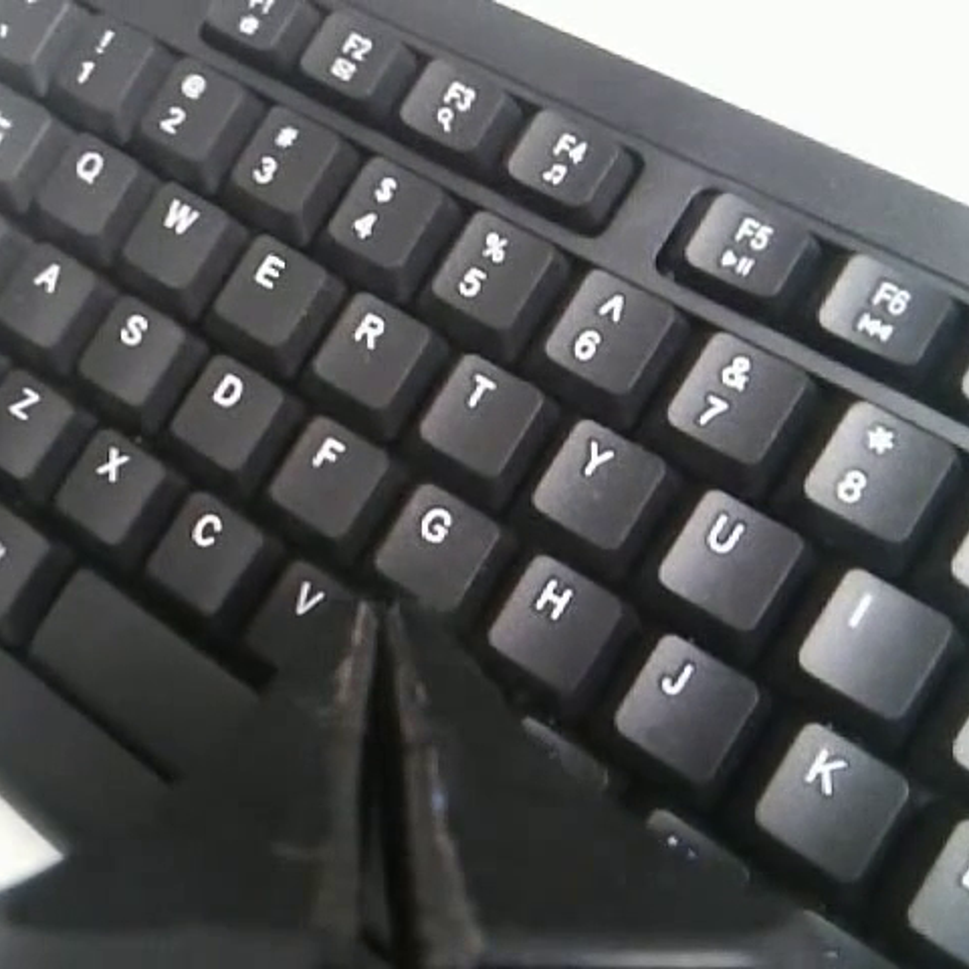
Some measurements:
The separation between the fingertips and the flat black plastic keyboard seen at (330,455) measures 42 mm.
